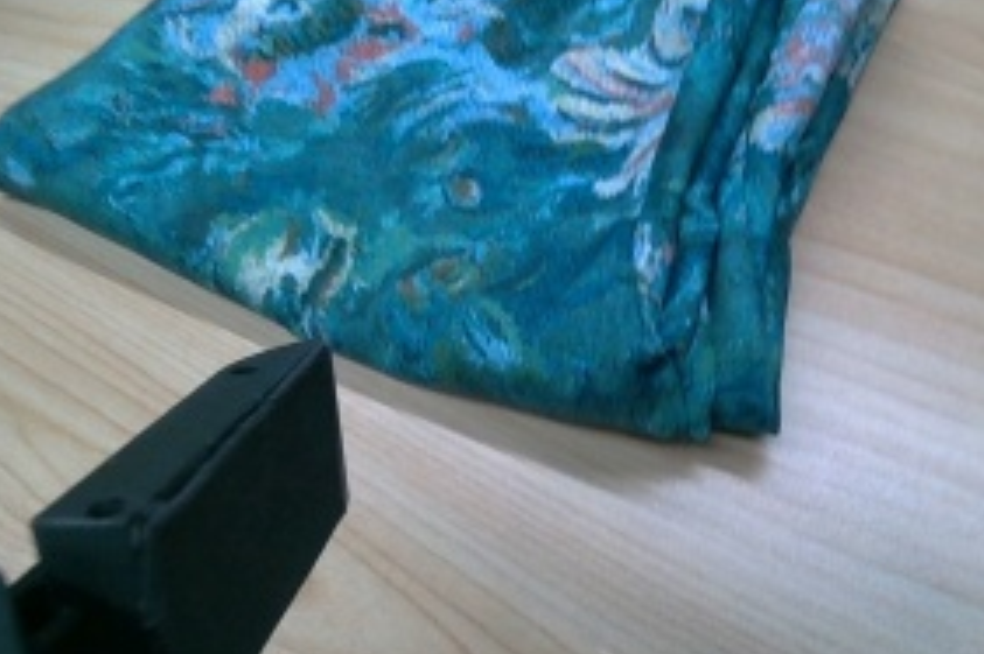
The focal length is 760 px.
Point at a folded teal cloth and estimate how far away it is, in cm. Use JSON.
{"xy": [499, 138], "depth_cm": 19.8}
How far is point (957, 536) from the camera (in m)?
0.154
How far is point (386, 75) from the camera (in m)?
0.220
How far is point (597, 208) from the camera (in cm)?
18.4
